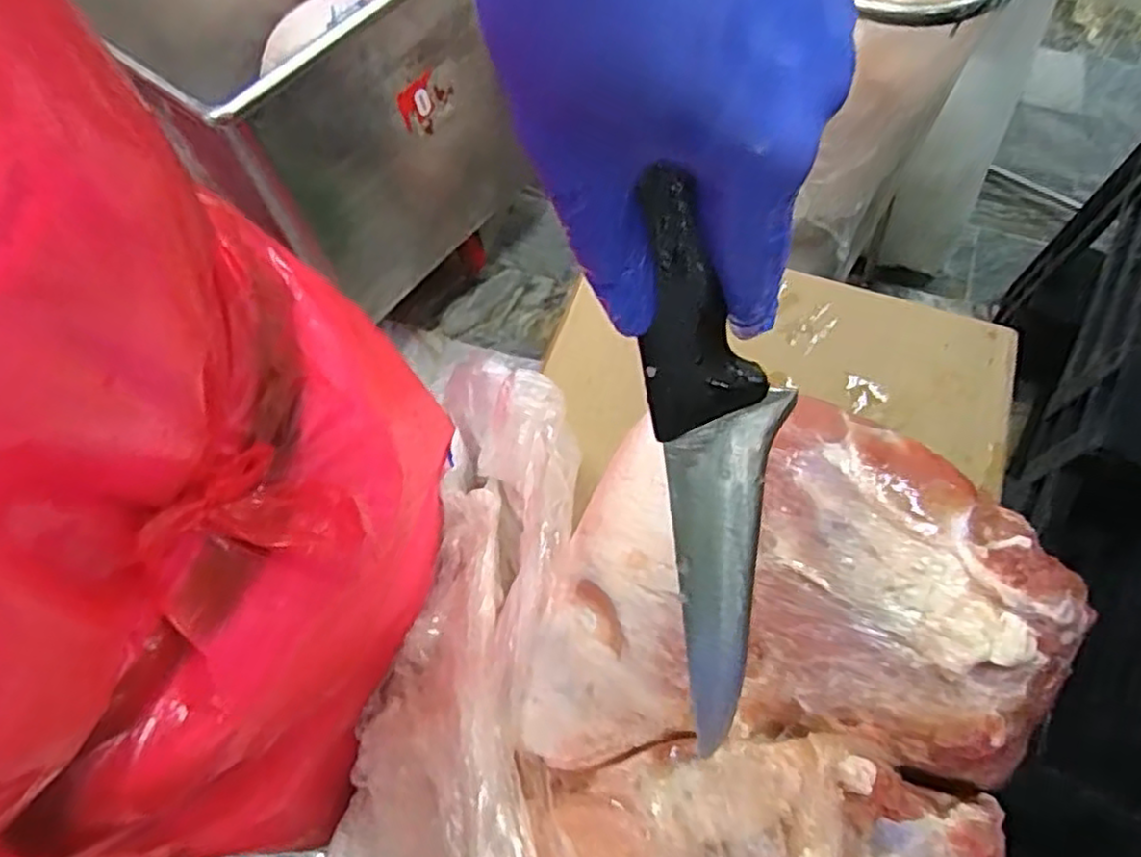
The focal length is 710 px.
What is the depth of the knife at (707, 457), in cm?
25.9
